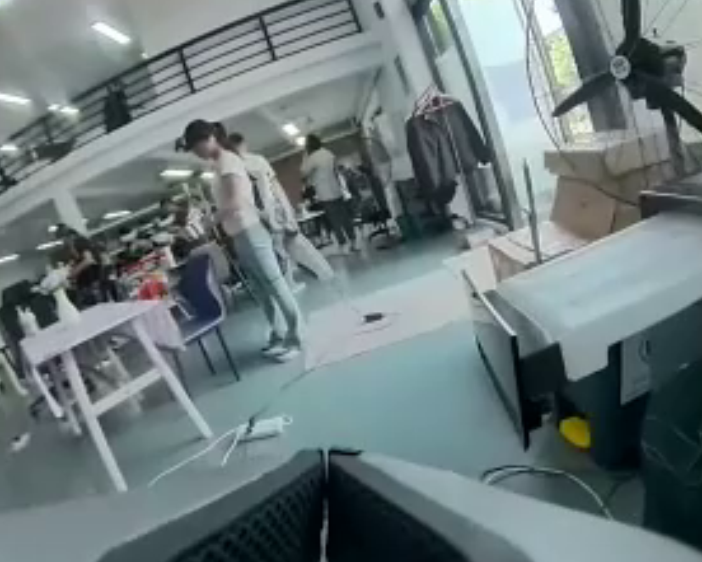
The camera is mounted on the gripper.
From where the camera sits, does pixel (377, 400) lie nearer than pixel (382, 357)? Answer in JSON. -> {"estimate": true}
How far is pixel (21, 166) from where the picture was taken, in metres? No need to be exact. Answer in JSON. -> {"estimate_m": 4.9}
Pixel (245, 67) or pixel (581, 47): which one is farther away from the camera? Answer in JSON. -> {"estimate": "pixel (245, 67)"}
Which object, pixel (41, 16) or pixel (158, 306), has more distance to the camera? Answer in JSON. -> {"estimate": "pixel (41, 16)"}
Give an estimate of the distance between pixel (377, 400) and pixel (21, 166). [metres] No need to be exact. Answer in JSON. -> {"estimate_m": 6.8}
For the log: distance between pixel (581, 47) and pixel (41, 16), in metres? No need to be exact. Answer in JSON. -> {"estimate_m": 7.2}
